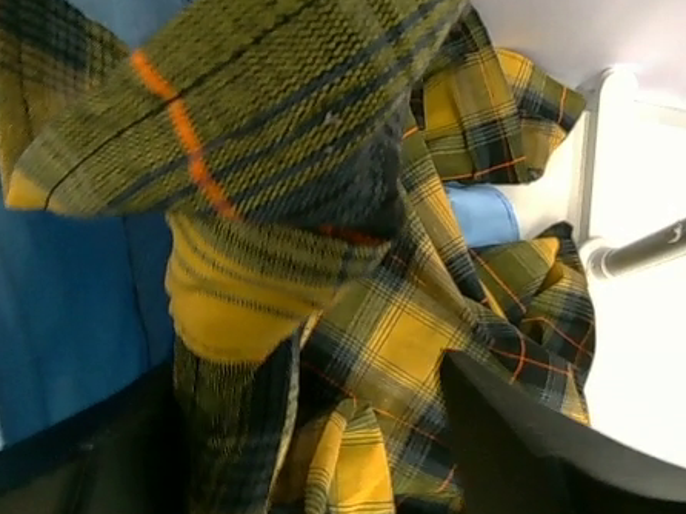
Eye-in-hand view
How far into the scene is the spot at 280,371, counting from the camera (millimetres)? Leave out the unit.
95
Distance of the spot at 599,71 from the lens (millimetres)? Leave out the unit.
556
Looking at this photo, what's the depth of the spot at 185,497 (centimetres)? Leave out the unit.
11.1
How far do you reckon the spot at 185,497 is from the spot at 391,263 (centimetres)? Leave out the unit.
31.7
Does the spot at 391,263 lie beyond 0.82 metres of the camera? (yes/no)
no
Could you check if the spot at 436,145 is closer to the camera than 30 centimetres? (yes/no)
no
